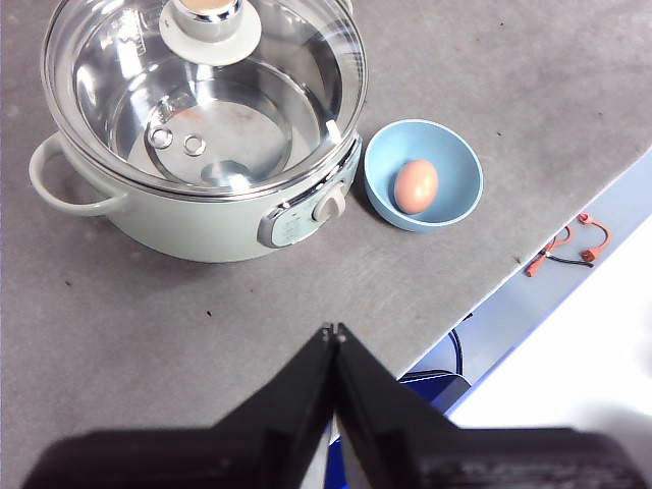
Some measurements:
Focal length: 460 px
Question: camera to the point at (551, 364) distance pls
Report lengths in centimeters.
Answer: 49.5 cm.

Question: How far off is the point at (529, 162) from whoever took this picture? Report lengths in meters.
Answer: 0.543 m.

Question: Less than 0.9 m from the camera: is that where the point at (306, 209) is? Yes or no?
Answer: Yes.

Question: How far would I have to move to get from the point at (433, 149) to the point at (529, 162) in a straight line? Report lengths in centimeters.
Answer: 13.9 cm.

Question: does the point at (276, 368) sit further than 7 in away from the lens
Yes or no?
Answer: Yes.

